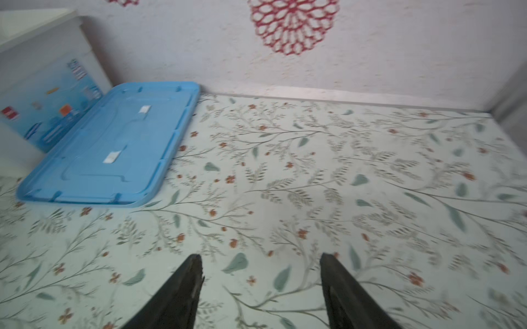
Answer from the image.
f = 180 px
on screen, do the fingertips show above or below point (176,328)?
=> above
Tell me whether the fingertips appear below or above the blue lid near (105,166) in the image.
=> below
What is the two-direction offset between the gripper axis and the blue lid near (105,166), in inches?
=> 11.6 inches to the left, 3.2 inches down
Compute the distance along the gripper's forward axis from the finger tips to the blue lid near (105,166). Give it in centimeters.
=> 24.9 centimeters
